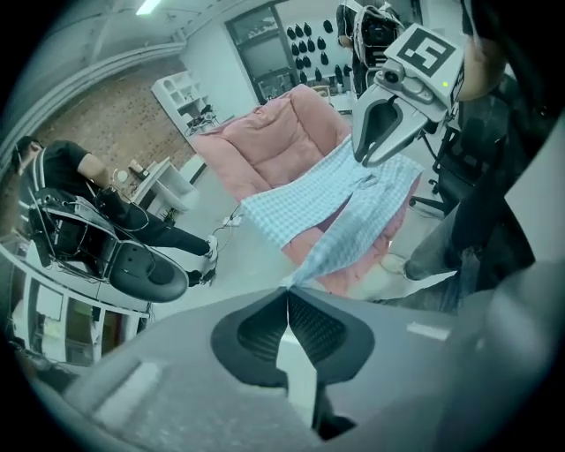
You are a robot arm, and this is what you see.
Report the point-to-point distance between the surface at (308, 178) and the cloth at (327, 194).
~4.6 inches
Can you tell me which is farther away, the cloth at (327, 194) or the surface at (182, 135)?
The surface at (182, 135) is the farther one.
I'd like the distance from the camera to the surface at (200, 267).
Approximately 45.5 inches.
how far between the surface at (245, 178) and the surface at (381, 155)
It comes to 15.9 inches.
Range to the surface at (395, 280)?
26.4 inches.
